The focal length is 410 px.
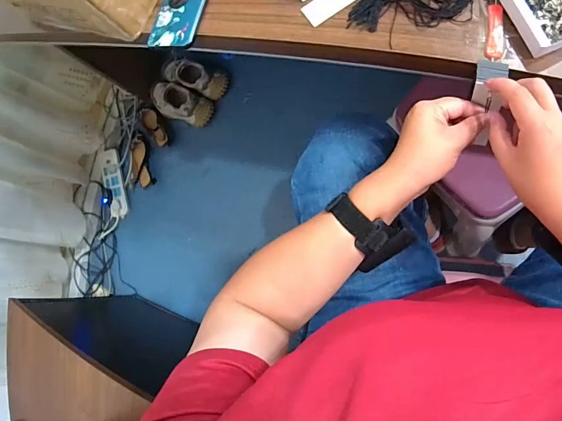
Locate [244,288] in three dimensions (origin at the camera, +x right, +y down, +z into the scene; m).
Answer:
(-0.036, 0.075, 0.382)

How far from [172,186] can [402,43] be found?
111.3 centimetres

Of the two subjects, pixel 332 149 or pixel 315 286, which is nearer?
pixel 315 286

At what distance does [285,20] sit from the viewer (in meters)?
0.42

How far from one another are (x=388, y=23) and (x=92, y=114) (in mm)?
1220

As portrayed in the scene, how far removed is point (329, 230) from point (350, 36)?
0.664 ft

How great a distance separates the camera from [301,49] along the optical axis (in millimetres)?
419

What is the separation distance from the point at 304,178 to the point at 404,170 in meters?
0.22

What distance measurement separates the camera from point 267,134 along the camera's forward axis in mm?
1250

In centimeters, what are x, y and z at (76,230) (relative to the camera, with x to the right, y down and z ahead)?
(-69.6, 9.4, 124.6)

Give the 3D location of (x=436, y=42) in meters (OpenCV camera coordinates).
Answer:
(0.154, -0.169, 0.363)

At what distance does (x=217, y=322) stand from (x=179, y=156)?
3.545ft

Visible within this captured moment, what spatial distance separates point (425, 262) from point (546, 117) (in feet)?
0.99

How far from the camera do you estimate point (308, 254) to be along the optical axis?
14.91 inches

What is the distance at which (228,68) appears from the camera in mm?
1270

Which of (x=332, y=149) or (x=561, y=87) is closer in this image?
(x=561, y=87)

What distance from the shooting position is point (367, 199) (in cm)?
36.7

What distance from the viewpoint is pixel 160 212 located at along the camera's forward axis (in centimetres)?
136.0

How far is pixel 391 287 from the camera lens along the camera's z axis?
0.50 metres

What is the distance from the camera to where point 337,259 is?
1.255 ft
